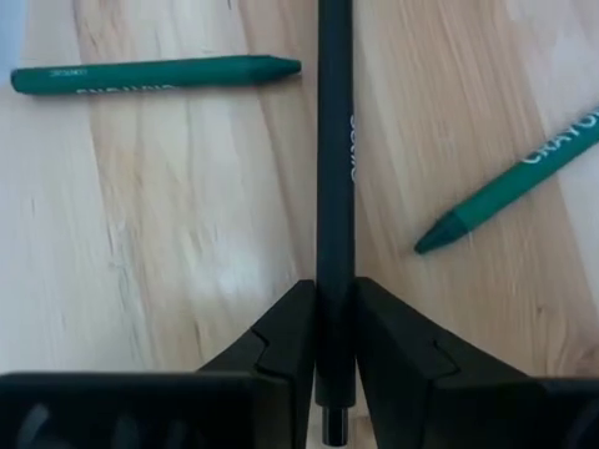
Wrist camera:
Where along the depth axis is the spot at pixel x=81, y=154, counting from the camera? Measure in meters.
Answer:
0.125 meters
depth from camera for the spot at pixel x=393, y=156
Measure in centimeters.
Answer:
11.7 centimeters
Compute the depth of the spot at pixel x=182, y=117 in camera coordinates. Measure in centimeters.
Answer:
12.4 centimeters
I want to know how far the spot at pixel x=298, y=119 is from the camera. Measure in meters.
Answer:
0.121 meters
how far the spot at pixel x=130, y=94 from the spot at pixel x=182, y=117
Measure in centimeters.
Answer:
1.9 centimeters
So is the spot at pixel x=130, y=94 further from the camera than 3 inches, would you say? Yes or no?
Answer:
yes
